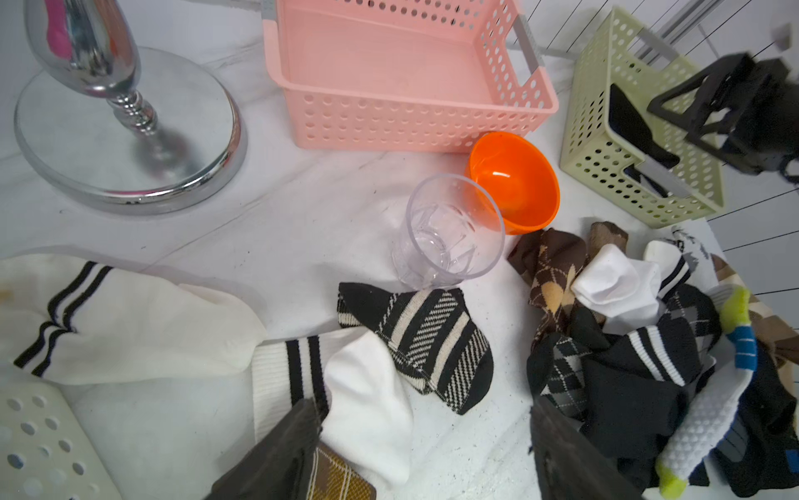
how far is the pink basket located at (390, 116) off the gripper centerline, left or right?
About 0.8 inches to the left.

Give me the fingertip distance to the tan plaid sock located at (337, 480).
approx 5.3 inches

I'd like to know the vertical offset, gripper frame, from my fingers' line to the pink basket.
2.9 inches up.

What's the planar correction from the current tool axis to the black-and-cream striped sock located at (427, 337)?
The sideways and vertical offset from the gripper's axis to the black-and-cream striped sock located at (427, 337) is 0.5 inches to the right and 3.3 inches down.

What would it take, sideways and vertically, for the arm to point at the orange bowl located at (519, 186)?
Move 5.0 inches to the right and 0.0 inches up.

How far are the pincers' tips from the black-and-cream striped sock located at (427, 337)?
It measures 5.9 inches.

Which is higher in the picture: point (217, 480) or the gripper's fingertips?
In the picture, the gripper's fingertips appear higher than point (217, 480).

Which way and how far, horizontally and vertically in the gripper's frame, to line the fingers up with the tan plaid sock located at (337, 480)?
The in-plane displacement from the gripper axis to the tan plaid sock located at (337, 480) amounts to 2.0 inches to the left and 4.7 inches down.

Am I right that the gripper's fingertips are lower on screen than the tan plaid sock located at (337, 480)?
No.

